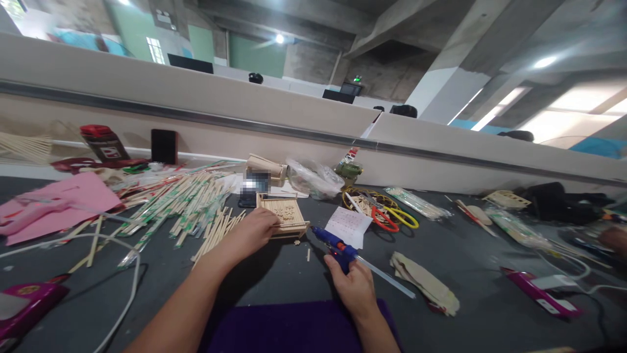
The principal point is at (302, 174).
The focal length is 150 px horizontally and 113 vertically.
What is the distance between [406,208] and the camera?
63.0cm

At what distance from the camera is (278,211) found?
0.414m

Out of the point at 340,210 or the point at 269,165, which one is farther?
the point at 269,165

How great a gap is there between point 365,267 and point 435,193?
0.890m

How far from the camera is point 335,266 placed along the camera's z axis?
10.94 inches

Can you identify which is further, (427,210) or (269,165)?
(427,210)

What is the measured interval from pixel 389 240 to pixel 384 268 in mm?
125

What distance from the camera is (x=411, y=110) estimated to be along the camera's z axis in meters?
1.058

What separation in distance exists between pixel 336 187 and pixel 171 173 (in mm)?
585

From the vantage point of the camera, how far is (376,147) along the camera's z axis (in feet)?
1.883

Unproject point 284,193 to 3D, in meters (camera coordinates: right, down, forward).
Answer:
(-0.065, 0.089, 0.555)

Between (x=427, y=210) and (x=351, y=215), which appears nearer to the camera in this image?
(x=351, y=215)

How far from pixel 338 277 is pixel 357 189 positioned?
16.97 inches

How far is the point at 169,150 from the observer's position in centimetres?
56.5

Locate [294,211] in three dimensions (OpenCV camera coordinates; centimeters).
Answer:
(-2.2, 13.0, 42.3)

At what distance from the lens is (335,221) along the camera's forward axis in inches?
18.84

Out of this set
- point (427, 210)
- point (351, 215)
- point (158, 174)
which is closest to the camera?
point (351, 215)

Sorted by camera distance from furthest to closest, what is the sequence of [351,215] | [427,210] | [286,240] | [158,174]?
[427,210], [158,174], [351,215], [286,240]

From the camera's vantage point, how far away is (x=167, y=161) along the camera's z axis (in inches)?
22.51

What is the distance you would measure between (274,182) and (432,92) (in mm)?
2438

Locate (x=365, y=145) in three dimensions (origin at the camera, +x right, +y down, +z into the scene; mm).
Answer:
(229, -145, 564)

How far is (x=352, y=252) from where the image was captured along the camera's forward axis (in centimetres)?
25.4

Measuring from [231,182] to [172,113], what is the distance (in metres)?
0.323
